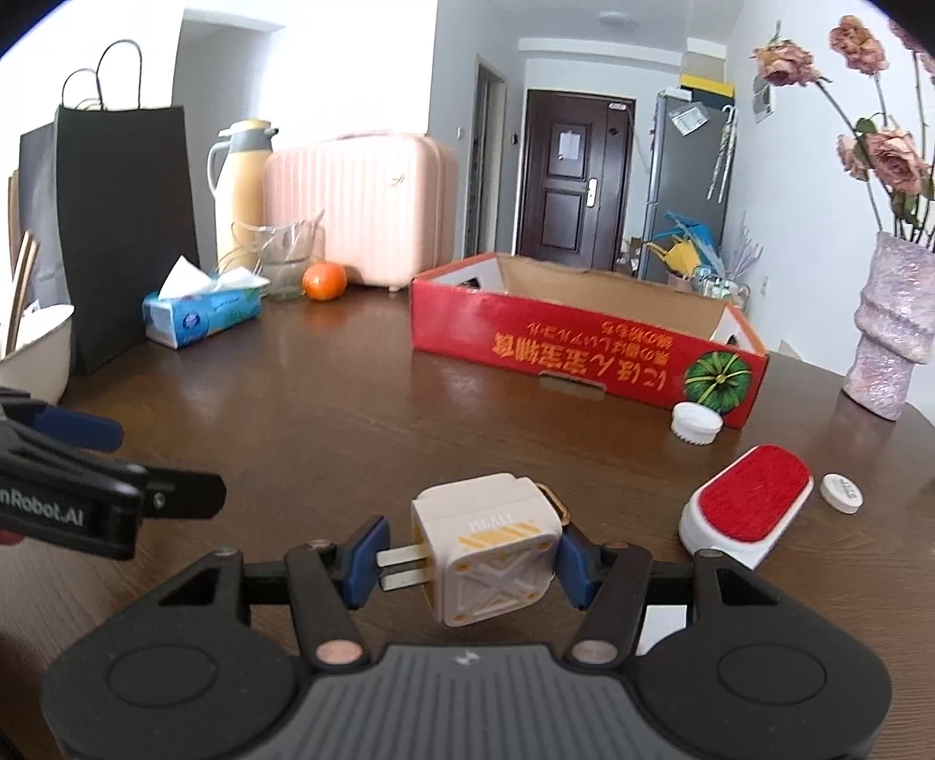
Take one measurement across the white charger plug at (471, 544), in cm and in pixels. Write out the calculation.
Actual size ≈ 4.3 cm
Opposite edges: (459, 482), (486, 618)
Size in pixels = √((486 − 459)² + (618 − 482)²) = 139 px
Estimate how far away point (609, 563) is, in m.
0.095
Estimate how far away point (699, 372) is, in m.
0.318
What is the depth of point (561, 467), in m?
0.270
